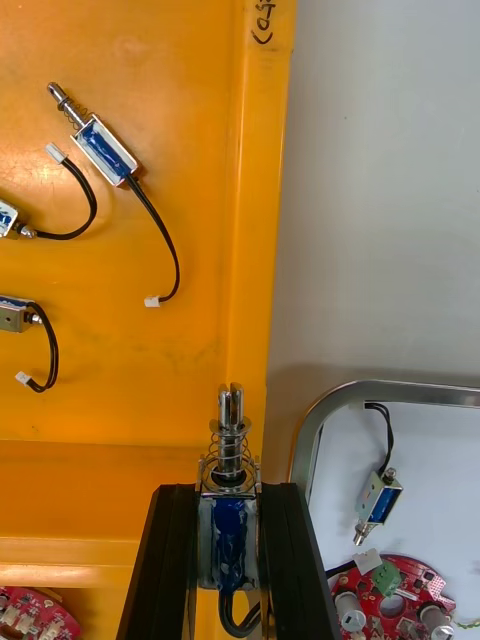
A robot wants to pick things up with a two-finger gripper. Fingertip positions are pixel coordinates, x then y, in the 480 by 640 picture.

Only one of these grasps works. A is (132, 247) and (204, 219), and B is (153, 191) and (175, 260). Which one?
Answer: A

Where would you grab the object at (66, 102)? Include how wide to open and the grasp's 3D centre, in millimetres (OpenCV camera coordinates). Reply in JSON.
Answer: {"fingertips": [[131, 236], [198, 217]], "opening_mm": 36, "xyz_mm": [-33, -42, 200]}

